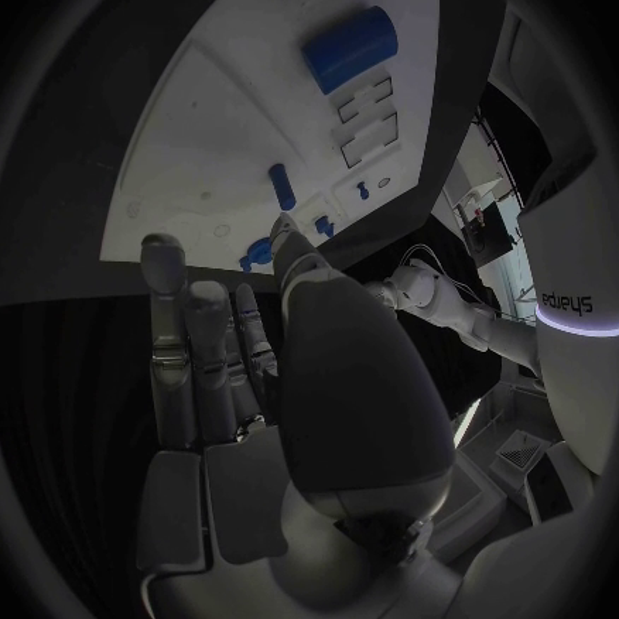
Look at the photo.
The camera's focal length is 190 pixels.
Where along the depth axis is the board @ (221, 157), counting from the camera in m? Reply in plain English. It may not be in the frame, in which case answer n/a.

From the lens, the board @ (221, 157) is about 0.124 metres away.

